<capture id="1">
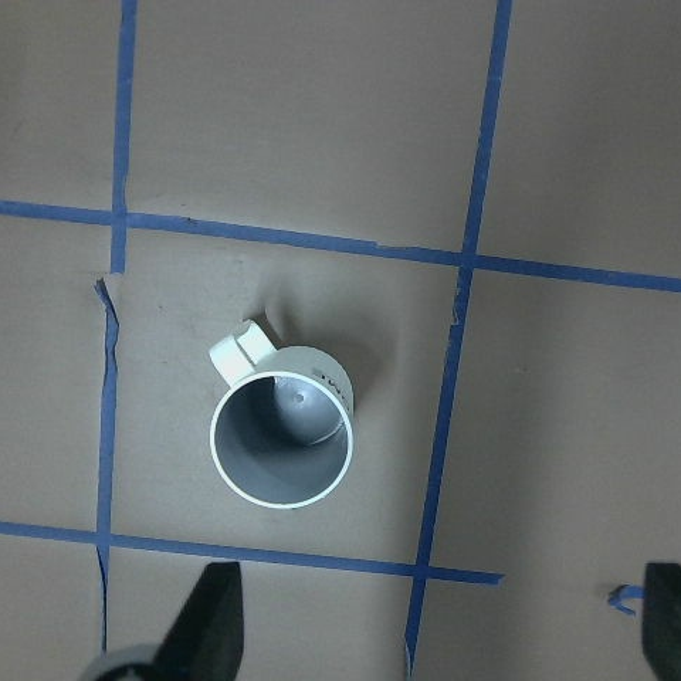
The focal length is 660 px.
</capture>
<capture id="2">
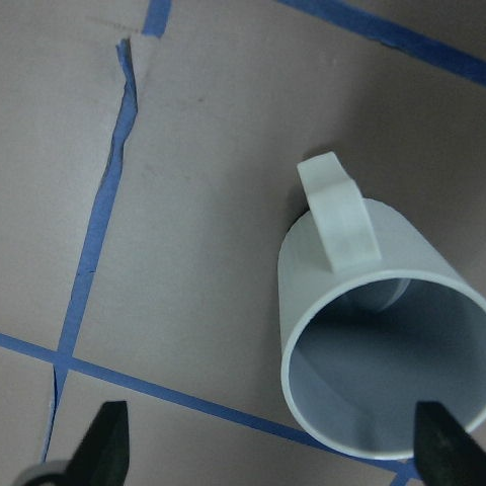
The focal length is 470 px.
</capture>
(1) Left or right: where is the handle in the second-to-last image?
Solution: left
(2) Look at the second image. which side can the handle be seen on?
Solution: right
